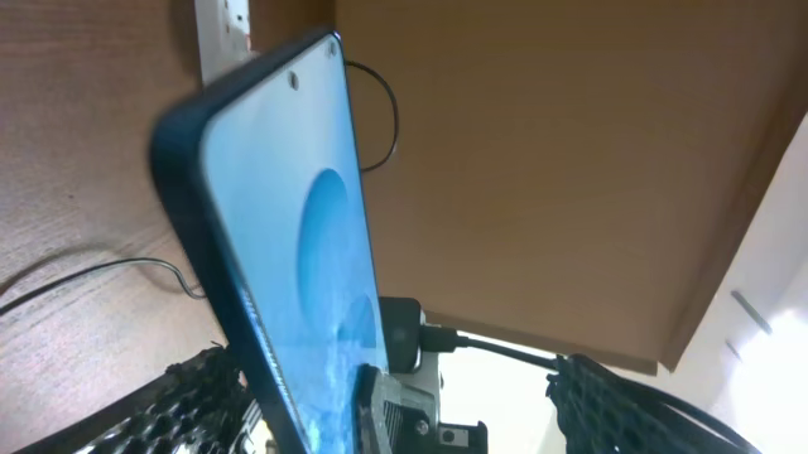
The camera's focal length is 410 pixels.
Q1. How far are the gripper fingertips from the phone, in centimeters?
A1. About 5.8 centimeters

